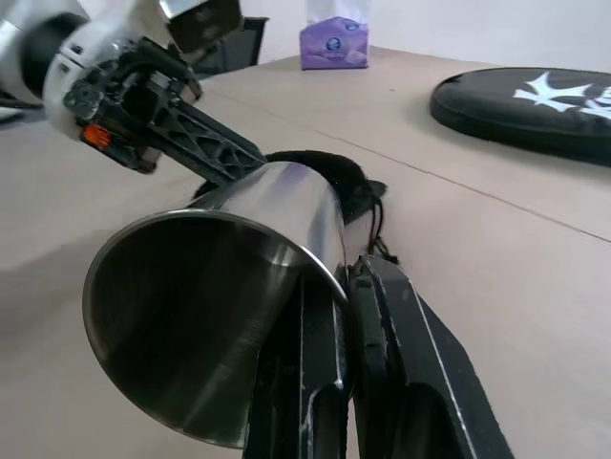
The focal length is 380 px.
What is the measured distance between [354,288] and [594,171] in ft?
1.16

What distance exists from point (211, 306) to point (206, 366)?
21 millimetres

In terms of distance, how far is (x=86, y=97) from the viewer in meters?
0.17

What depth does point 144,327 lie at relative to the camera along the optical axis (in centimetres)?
9.0

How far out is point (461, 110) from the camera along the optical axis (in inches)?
15.70

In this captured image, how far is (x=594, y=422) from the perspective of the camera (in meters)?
0.15

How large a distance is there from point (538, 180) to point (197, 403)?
33.1 cm

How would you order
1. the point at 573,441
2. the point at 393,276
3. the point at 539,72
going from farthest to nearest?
the point at 539,72 > the point at 573,441 > the point at 393,276

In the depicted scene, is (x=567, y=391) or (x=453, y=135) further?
(x=453, y=135)

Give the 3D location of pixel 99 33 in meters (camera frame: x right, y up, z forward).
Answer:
(-0.094, 0.091, 0.174)

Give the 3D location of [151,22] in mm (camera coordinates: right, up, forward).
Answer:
(-72, 99, 177)

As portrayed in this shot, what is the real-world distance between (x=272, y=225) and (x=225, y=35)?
6.29 inches

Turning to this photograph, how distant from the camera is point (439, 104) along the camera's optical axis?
16.81 inches

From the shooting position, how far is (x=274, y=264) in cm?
14.2

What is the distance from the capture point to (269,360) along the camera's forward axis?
2.42 inches

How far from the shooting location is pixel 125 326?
0.276 feet

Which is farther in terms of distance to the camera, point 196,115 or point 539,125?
point 539,125

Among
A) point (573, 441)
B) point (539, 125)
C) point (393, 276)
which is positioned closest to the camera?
point (393, 276)

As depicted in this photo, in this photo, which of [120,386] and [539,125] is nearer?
[120,386]

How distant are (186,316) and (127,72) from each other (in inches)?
4.97

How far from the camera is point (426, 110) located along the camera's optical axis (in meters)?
0.46

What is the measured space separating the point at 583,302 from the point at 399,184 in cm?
16.0

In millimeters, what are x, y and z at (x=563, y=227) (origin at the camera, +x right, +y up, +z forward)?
(184, 2, 263)
